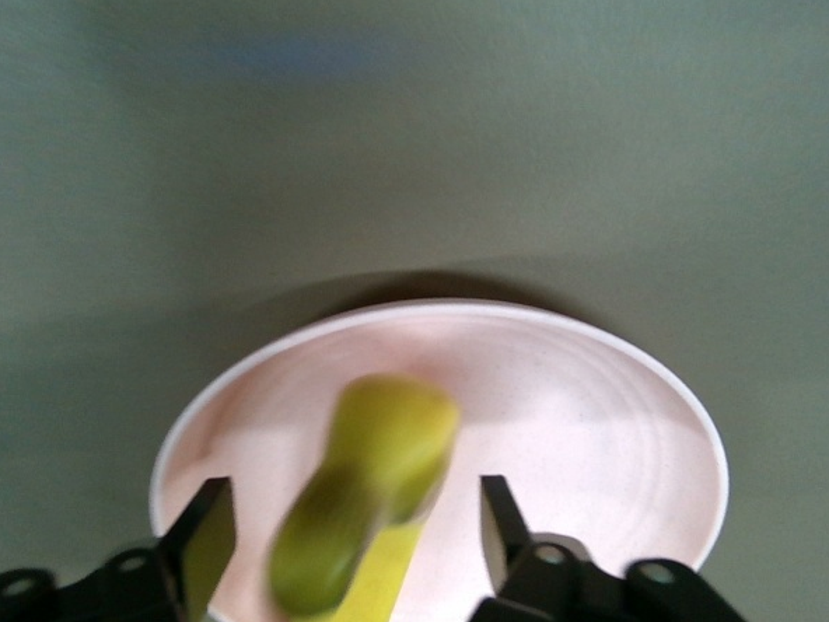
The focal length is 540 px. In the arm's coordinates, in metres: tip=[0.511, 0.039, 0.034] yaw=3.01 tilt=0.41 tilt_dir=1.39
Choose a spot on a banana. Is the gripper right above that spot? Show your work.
Banana: pixel (368, 482)
Where the gripper would land: (356, 499)
Offset right in the image ~ 0.005 m
Offset up in the image ~ 0.019 m
Image right, in the arm's axes = (cos(yaw), sin(yaw)) = (cos(3.01), sin(3.01)) = (-0.991, 0.131)
Image up, in the arm's axes = (-sin(yaw), cos(yaw)) = (-0.131, -0.991)
Move = offset right * image right + offset up * image up = 0.005 * (-0.991, 0.131) + 0.019 * (-0.131, -0.991) = (-0.007, -0.018) m
Target = tip + move = (0.511, 0.039) + (-0.007, -0.018) = (0.504, 0.021) m
Distance to move = sqrt((-0.007)**2 + (-0.018)**2) = 0.019 m
Lined up (within 0.02 m)? 0.019 < 0.02, so yes
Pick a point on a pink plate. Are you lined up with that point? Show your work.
Pink plate: pixel (600, 441)
Where the gripper would land: (356, 499)
Offset right in the image ~ 0.079 m
Offset up in the image ~ 0.003 m
Image right, in the arm's axes = (cos(yaw), sin(yaw)) = (cos(3.01), sin(3.01)) = (-0.991, 0.131)
Image up, in the arm's axes = (-sin(yaw), cos(yaw)) = (-0.131, -0.991)
Move = offset right * image right + offset up * image up = 0.079 * (-0.991, 0.131) + 0.003 * (-0.131, -0.991) = (-0.079, 0.007) m
Target = tip + move = (0.511, 0.039) + (-0.079, 0.007) = (0.432, 0.046) m
Distance to move = sqrt((-0.079)**2 + 0.007**2) = 0.079 m
Lined up (within 0.02 m)? 0.079 >= 0.02, so no
